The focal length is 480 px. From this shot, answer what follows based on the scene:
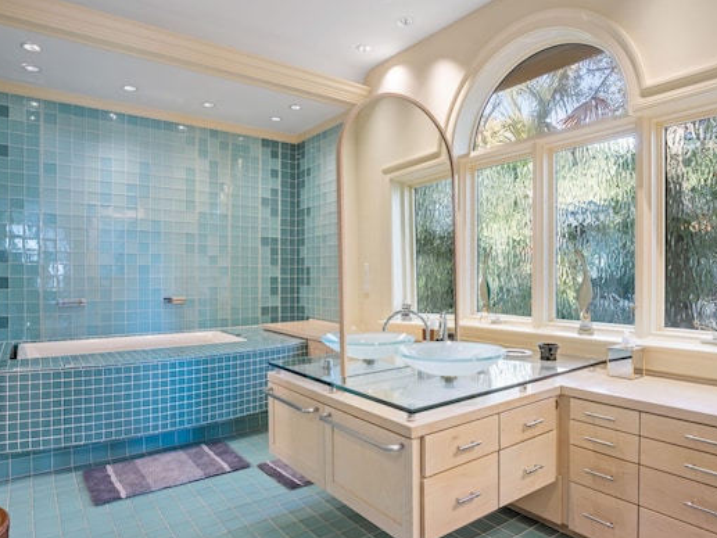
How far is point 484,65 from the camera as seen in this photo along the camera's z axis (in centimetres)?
307

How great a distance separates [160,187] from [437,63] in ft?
8.52

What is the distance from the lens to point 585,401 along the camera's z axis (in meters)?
2.04

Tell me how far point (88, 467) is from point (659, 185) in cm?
372

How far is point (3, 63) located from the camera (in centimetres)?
329

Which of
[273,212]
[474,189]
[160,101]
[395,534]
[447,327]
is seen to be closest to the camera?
[395,534]

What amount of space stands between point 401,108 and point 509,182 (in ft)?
2.85

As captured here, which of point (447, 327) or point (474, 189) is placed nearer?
point (447, 327)

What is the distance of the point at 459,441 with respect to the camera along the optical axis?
5.49 ft

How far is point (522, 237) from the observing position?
3063mm

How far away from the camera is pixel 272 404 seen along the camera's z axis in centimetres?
231

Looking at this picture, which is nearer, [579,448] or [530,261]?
[579,448]

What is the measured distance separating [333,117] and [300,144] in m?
0.75

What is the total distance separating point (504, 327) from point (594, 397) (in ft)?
3.13

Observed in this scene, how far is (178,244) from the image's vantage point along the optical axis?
14.4 feet

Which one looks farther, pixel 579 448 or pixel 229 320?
pixel 229 320

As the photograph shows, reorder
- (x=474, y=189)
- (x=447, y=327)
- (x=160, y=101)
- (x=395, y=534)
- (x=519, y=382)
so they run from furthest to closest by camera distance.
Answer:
(x=160, y=101), (x=474, y=189), (x=447, y=327), (x=519, y=382), (x=395, y=534)

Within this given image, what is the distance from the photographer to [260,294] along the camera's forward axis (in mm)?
4865

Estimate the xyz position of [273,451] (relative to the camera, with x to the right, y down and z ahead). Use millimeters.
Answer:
(-402, 869, 2298)

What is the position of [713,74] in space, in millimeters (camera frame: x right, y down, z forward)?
(1541, -845, 2063)

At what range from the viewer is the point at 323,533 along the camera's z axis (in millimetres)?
2247

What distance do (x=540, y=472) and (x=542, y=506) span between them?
31 cm

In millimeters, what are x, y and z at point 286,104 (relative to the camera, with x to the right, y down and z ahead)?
(-609, -1391, 4103)
